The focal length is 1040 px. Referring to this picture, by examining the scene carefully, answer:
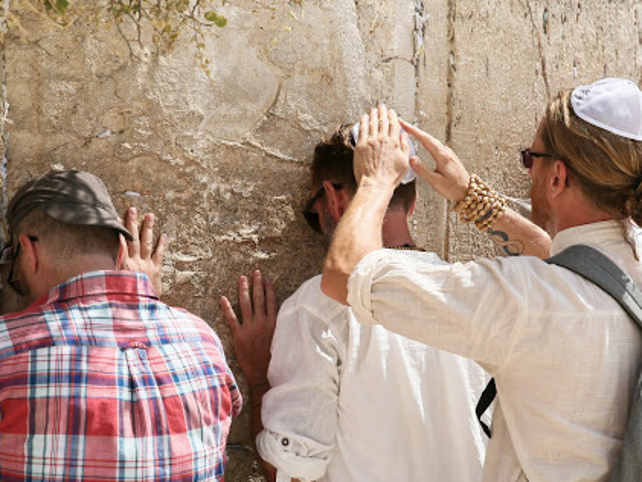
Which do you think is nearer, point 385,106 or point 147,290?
point 147,290

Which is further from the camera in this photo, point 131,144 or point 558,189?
point 131,144

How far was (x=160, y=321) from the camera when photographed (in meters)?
2.53

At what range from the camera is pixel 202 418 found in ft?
8.19

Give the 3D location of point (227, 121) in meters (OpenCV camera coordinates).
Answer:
(-0.28, -0.37, 3.21)

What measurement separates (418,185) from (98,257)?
1256mm

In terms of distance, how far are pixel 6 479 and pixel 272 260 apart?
1175mm

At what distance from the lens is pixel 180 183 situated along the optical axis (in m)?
3.14

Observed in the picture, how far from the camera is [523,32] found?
3639mm

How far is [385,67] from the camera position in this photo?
3.44 m

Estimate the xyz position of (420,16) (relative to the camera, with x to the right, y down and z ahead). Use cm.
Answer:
(33, -75, 349)

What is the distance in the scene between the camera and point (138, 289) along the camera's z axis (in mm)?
2513

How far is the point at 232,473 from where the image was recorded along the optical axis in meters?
3.17

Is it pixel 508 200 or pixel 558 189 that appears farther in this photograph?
pixel 508 200

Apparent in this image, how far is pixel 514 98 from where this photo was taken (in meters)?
3.62

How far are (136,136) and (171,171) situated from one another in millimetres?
145

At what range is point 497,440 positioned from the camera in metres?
2.44

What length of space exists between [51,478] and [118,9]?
4.15ft

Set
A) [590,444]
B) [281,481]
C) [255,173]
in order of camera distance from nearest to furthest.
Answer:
[590,444] < [281,481] < [255,173]

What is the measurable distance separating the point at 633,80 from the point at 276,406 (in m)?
1.95

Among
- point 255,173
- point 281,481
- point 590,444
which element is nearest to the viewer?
point 590,444

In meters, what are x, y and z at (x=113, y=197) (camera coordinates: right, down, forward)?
(-0.60, -0.13, 3.04)

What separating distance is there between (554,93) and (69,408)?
214 centimetres
